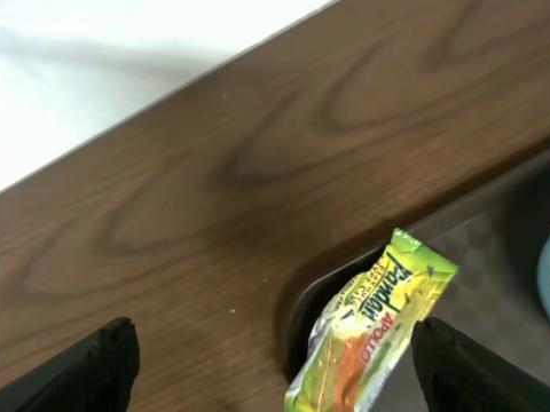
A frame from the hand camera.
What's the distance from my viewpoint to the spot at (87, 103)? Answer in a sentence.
Relative to the camera, the spot at (87, 103) sits at a depth of 30.8 centimetres.
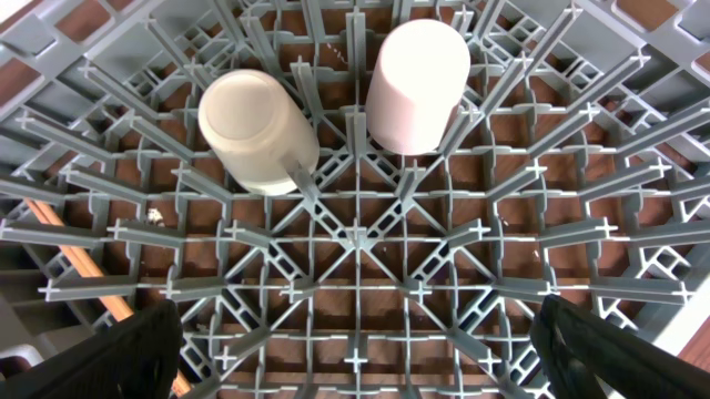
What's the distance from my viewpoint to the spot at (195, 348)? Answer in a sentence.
Relative to the camera, the spot at (195, 348) sits at a depth of 28.1 centimetres.
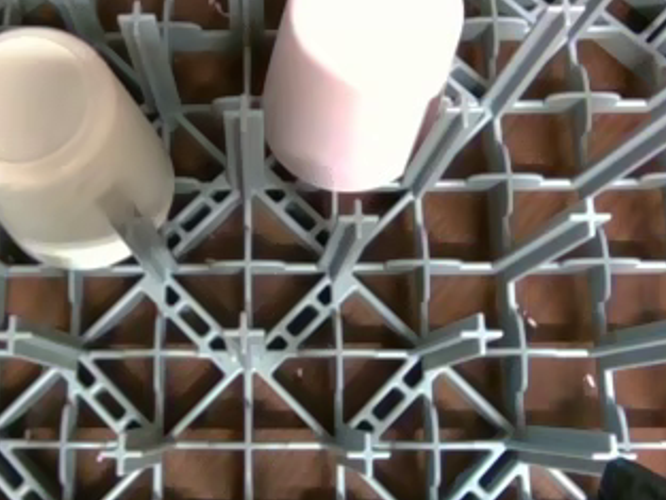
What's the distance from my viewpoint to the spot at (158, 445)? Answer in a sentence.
Relative to the camera, the spot at (158, 445) sits at a depth of 26.8 centimetres.
